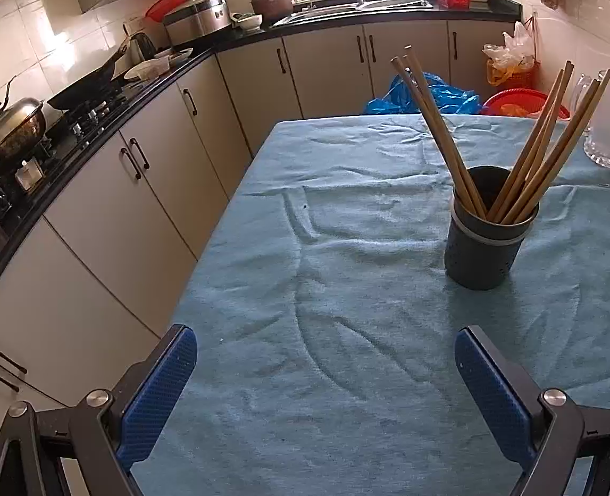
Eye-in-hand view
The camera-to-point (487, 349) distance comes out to 9 centimetres.
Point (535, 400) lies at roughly 6 centimetres from the camera.
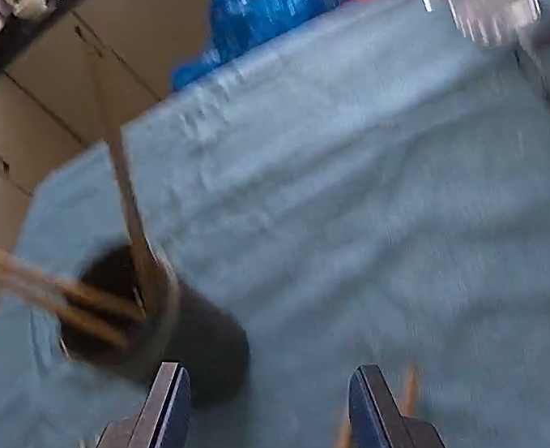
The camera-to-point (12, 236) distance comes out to 131 centimetres.
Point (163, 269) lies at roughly 27 centimetres from the camera.
